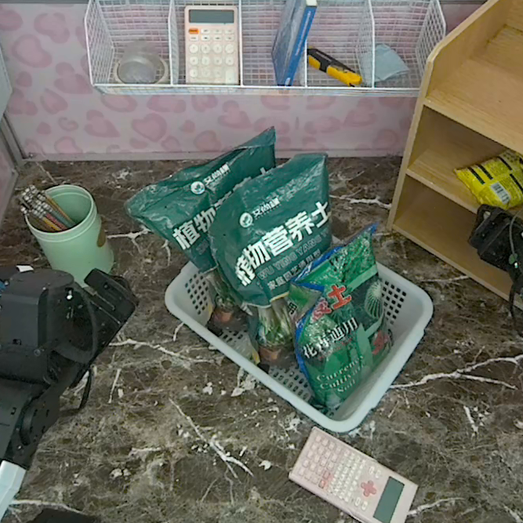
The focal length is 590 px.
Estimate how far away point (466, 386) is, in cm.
91.3
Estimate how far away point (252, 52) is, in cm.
104.6
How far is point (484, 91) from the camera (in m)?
0.87
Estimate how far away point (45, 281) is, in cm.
55.3
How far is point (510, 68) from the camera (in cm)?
90.5
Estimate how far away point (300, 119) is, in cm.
121.0
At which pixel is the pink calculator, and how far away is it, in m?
(359, 484), 0.809 m
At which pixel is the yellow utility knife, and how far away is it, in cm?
(335, 68), 98.8 cm
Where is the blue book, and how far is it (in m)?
(295, 26), 0.881 m
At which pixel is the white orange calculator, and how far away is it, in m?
(211, 31), 0.955 m
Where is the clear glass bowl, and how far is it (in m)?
(129, 70), 0.984 m
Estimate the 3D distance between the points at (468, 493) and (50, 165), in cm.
98.3
